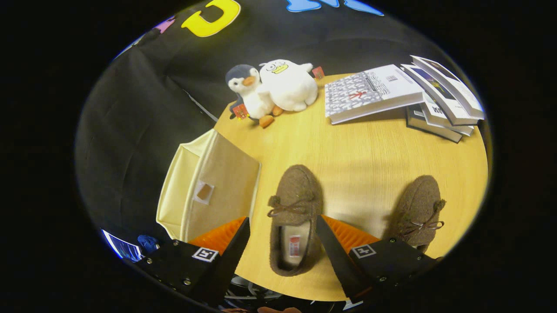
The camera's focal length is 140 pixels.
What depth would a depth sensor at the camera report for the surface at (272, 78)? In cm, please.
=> Roughly 32.7cm
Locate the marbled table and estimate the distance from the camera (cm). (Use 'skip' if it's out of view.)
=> skip
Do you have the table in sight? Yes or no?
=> Yes
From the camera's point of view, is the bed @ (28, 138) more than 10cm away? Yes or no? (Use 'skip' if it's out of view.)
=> skip
